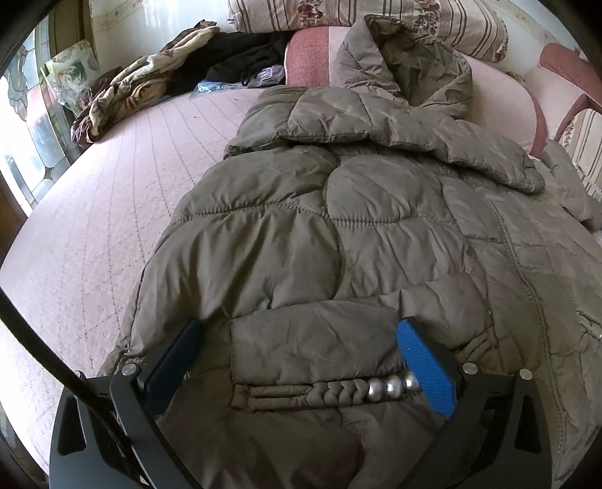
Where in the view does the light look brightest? At the left, by the patterned glass
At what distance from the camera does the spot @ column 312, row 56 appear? 39 centimeters.
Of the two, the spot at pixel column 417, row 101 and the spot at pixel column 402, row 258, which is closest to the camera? The spot at pixel column 402, row 258.
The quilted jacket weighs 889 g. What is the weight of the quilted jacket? 889 g
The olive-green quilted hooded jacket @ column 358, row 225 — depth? 13 centimeters.
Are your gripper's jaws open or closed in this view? Open, with the fingers apart
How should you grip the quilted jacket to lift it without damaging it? Gently pinch a thick fabric fold
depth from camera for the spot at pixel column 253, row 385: 9 centimeters.
